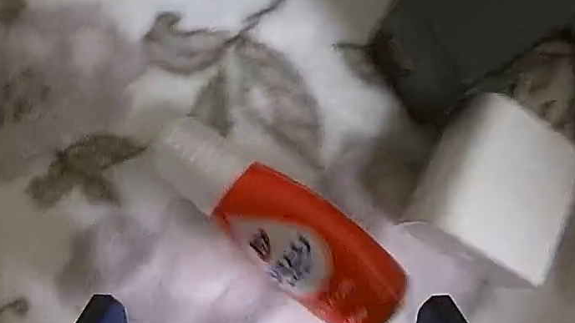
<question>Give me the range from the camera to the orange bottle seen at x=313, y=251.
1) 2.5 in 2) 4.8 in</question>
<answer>2</answer>
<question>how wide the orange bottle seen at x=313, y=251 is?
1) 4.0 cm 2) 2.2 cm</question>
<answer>2</answer>
